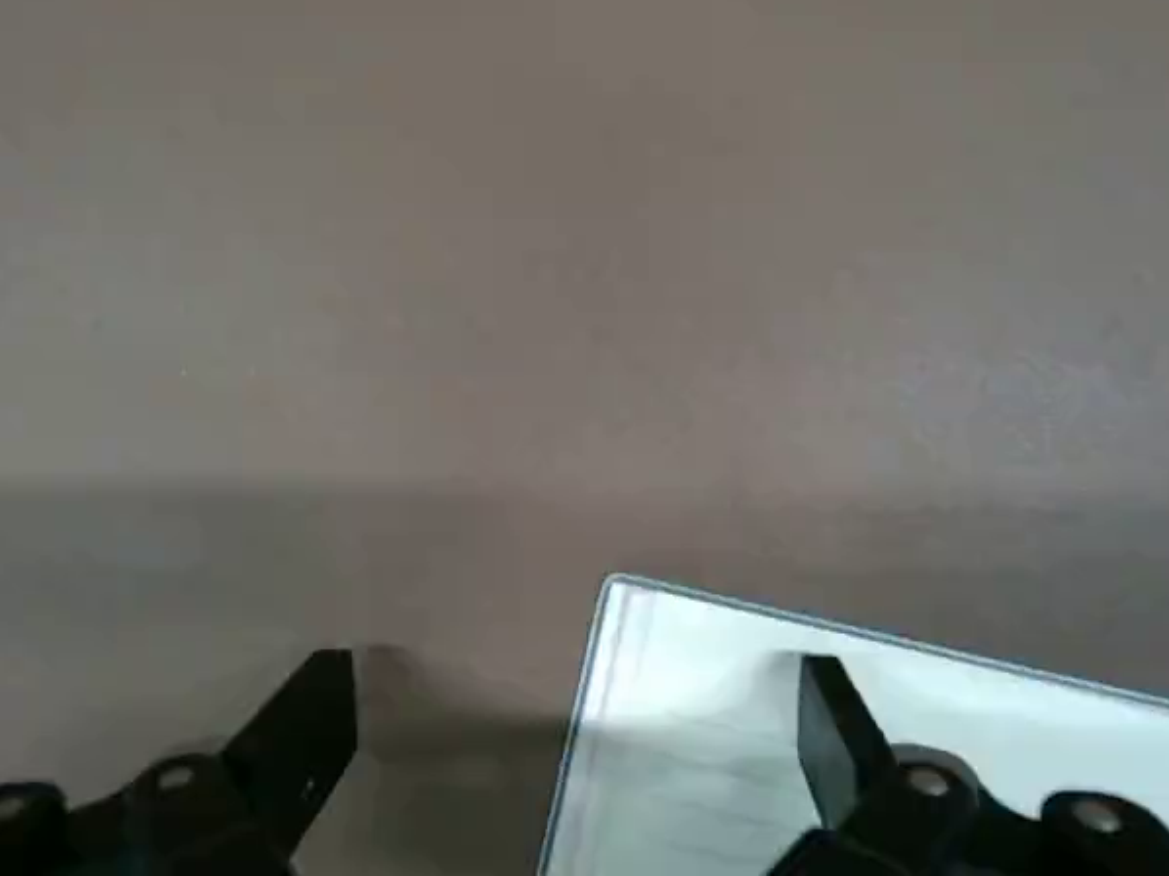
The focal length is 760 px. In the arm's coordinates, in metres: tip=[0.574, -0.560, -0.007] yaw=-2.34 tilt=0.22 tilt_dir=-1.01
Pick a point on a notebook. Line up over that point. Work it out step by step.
Notebook: pixel (706, 720)
Going straight down, the gripper lands at: (581, 663)
Gap right in the image ~ 0.025 m
Gap up in the image ~ -0.008 m
Image right, in the arm's axes = (cos(yaw), sin(yaw)) = (cos(-2.34), sin(-2.34)) = (-0.696, -0.718)
Image up, in the arm's axes = (-sin(yaw), cos(yaw)) = (0.718, -0.696)
Move = gap right * image right + gap up * image up = 0.025 * (-0.696, -0.718) + (-0.008) * (0.718, -0.696) = (-0.023, -0.012) m
Goal = tip + move = (0.574, -0.560) + (-0.023, -0.012) = (0.551, -0.572) m
Distance to move = sqrt((-0.023)**2 + (-0.012)**2) = 0.026 m
Lined up before moving (within 0.02 m)? 0.026 >= 0.02, so no
